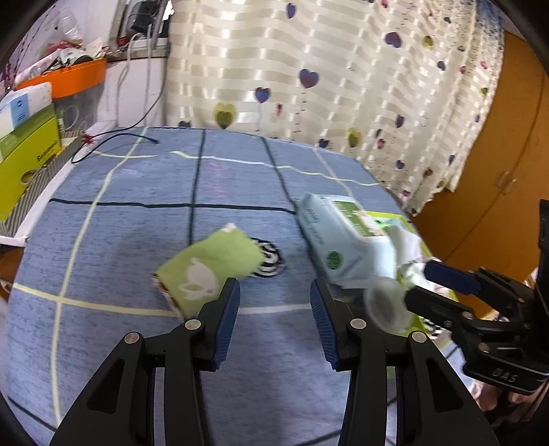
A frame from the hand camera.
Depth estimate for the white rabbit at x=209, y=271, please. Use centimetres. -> Depth: 19.5 centimetres.
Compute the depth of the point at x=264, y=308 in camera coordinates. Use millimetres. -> It's about 218 millimetres away.
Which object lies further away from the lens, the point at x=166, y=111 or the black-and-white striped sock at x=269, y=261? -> The point at x=166, y=111 is further away.
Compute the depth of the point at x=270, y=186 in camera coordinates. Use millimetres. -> 386 millimetres from the camera.
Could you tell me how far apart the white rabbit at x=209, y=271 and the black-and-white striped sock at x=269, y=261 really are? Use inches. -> approx 2.7 inches
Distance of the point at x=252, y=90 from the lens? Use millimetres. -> Estimated at 461 millimetres.
